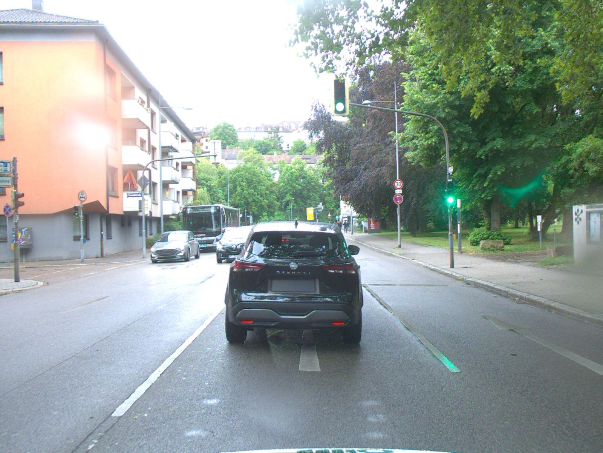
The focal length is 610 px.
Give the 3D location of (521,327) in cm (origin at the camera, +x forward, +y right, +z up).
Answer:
(948, 345, -151)

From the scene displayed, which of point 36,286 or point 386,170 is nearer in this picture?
point 36,286

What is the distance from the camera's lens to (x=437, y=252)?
3076 centimetres

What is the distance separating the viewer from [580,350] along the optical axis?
307 inches

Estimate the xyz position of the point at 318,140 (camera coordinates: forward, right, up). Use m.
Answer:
(63.05, 1.73, 8.51)

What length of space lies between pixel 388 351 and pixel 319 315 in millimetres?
975

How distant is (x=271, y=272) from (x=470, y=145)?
26.8 meters

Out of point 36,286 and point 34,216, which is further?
point 34,216

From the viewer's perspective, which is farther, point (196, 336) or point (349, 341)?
point (196, 336)

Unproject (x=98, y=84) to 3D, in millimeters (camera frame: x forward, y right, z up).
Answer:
(32840, -10915, 7266)

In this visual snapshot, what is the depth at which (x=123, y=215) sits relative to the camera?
39690mm

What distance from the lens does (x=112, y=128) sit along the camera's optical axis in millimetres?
37219

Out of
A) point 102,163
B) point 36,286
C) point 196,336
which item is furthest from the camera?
point 102,163

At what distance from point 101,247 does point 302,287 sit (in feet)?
96.2

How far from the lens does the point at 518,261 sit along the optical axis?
23294 millimetres

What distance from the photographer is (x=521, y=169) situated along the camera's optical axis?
31.5 metres

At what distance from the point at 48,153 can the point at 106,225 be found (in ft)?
16.9

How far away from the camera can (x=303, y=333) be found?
8.97 metres

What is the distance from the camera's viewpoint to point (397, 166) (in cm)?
4437

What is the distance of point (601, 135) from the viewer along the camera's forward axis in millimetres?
27617

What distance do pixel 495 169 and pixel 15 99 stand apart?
83.9ft

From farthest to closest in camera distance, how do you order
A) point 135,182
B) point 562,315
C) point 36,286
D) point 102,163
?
point 135,182, point 102,163, point 36,286, point 562,315

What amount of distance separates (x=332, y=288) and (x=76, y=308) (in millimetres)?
7240
